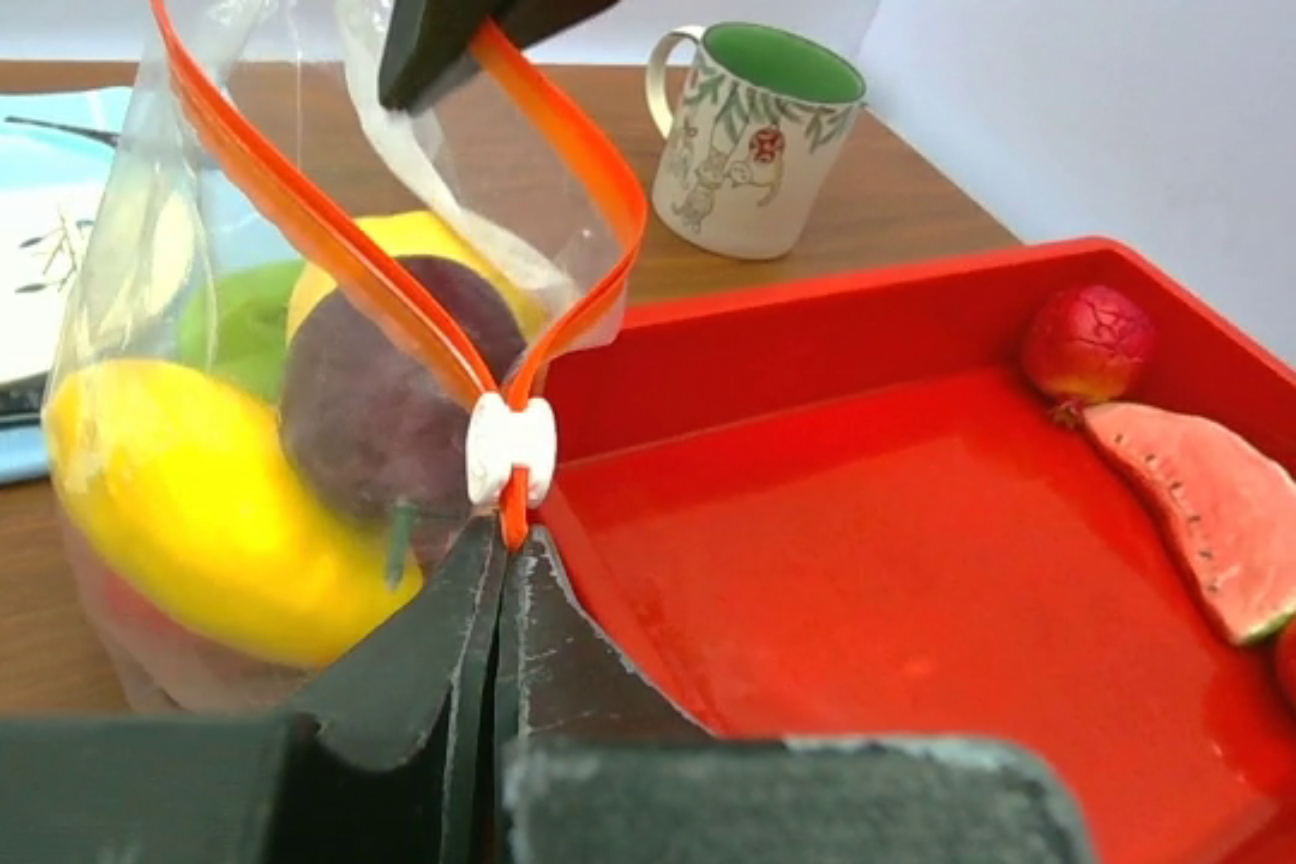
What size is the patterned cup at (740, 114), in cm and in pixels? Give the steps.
Actual span ≈ 14.2 cm
Edge pixels: (681, 237), (780, 32)
Span in pixels = √((780 - 681)² + (237 - 32)²) = 228 px
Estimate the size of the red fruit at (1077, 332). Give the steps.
Actual span ≈ 6.7 cm
Edge pixels: (1050, 297), (1124, 395)
Span in pixels = √((1124 - 1050)² + (395 - 297)²) = 123 px
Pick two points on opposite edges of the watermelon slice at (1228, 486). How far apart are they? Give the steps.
Actual span ≈ 6.4 cm
Edge pixels: (1165, 530), (1270, 459)
Span in pixels = √((1270 - 1165)² + (530 - 459)²) = 127 px
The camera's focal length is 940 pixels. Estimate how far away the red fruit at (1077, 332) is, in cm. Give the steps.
Distance = focal length · actual span / span in pixels = 940 · 6.7 / 123 = 51.2 cm
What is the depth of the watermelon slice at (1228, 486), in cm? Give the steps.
Distance = focal length · actual span / span in pixels = 940 · 6.4 / 127 = 47.4 cm
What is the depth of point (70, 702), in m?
0.305
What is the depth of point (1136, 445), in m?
0.505
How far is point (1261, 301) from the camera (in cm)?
61.4
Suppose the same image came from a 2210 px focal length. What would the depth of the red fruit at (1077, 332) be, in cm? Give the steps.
Distance = focal length · actual span / span in pixels = 2210 · 6.7 / 123 = 120.4 cm
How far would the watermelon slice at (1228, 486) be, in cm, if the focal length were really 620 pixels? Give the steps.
Distance = focal length · actual span / span in pixels = 620 · 6.4 / 127 = 31.2 cm
